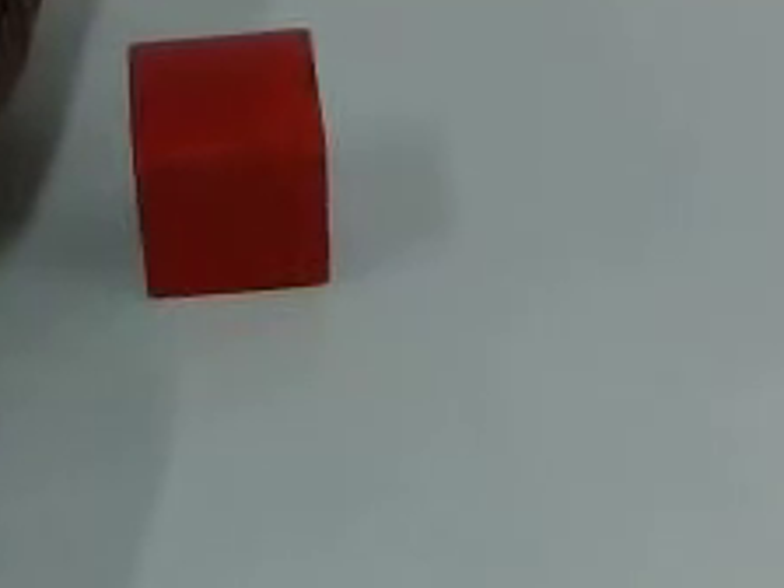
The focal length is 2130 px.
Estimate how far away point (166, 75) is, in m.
0.561
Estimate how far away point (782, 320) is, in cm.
55.5
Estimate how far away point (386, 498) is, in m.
0.525
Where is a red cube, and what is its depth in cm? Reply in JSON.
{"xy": [225, 110], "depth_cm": 54.9}
